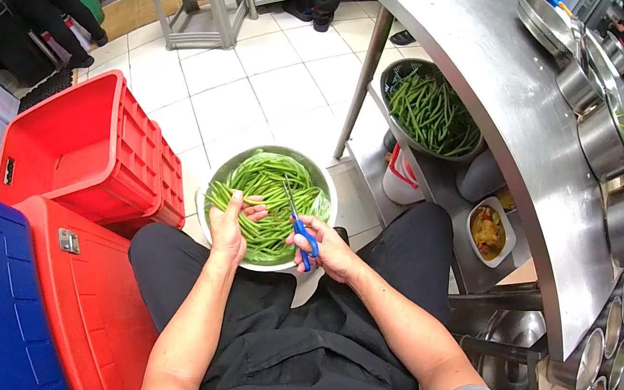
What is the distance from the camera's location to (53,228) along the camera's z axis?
1.262ft

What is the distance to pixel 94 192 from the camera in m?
0.54

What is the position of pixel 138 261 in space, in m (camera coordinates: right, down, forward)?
(-0.340, 0.126, 0.483)

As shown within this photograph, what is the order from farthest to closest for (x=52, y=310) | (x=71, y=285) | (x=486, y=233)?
(x=486, y=233) > (x=71, y=285) > (x=52, y=310)

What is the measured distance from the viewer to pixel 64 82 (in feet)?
3.63

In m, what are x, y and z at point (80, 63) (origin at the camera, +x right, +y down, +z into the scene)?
(-1.258, -0.828, 1.131)

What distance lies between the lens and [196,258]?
49.3 cm

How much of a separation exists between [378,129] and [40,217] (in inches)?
41.74

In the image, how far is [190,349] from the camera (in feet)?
1.23

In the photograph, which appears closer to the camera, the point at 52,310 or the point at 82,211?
the point at 52,310

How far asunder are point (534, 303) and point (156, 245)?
28.01 inches

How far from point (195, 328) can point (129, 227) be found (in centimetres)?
66.2

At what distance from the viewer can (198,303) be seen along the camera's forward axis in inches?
16.54

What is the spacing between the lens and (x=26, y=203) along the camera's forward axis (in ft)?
1.15

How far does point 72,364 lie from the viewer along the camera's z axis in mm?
296

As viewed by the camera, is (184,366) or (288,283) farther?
(288,283)

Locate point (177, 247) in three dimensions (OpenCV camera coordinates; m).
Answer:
(-0.251, 0.095, 0.491)

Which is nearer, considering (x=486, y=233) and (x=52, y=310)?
(x=52, y=310)

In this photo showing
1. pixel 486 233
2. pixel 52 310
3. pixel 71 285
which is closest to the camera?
pixel 52 310

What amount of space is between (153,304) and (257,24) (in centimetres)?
144.9

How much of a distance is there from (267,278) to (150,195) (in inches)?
17.34

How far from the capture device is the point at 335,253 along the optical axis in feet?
1.63

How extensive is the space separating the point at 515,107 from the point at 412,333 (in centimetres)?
40.5
